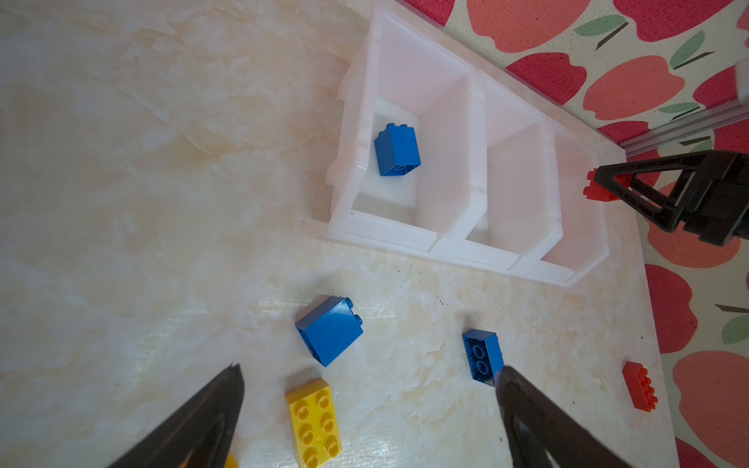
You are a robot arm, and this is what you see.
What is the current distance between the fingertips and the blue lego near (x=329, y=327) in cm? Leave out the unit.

11.3

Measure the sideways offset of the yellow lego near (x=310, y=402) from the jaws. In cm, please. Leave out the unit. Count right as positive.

-4.3

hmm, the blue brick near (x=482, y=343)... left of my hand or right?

right

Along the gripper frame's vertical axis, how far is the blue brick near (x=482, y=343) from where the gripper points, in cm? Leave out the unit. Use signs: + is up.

-14.6

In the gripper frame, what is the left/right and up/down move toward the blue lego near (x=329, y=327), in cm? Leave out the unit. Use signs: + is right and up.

(-2.9, -6.5)

